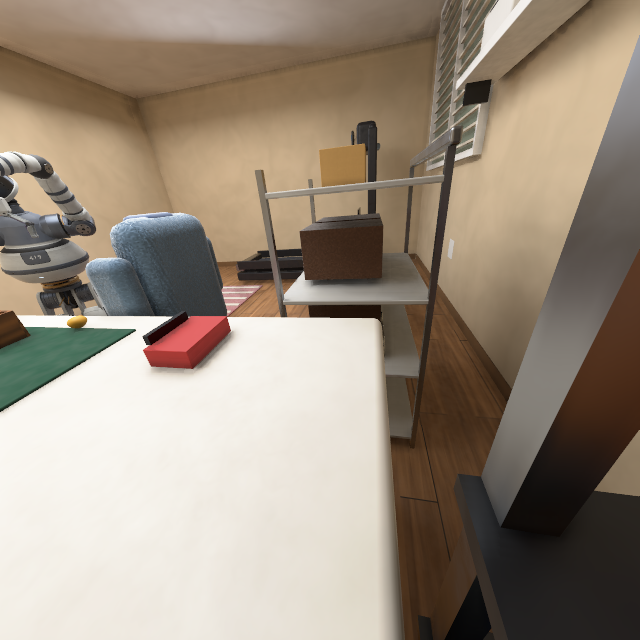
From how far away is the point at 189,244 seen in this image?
1133mm

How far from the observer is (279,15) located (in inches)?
93.35

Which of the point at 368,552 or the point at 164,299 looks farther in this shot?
the point at 164,299

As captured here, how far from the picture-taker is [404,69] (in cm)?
311.5

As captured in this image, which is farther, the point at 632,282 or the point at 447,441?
the point at 447,441

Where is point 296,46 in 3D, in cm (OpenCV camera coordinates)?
(-27.8, -323.3, 288.4)

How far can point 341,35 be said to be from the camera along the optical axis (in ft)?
9.063

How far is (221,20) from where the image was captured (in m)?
2.363

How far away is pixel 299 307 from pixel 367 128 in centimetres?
211.3

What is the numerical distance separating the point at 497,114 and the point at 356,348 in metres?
1.872

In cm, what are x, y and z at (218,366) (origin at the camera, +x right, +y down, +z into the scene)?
(-23.9, 11.0, 57.5)

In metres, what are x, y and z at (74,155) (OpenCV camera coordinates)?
(-3.047, -2.042, 3.028)

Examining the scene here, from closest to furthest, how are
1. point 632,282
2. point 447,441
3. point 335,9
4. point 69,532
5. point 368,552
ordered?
point 632,282 < point 368,552 < point 69,532 < point 447,441 < point 335,9

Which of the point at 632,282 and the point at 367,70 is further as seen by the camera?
the point at 367,70

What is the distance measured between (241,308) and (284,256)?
5.305 ft

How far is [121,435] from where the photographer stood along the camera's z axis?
1.378 feet

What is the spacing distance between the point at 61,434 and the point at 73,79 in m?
4.834

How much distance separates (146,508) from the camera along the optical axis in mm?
313

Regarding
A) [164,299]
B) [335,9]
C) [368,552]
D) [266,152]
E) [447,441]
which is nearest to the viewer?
[368,552]

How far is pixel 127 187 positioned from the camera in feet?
12.101

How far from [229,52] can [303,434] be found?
4288mm

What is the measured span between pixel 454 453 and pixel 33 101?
5026 millimetres

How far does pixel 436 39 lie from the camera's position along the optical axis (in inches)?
115.20
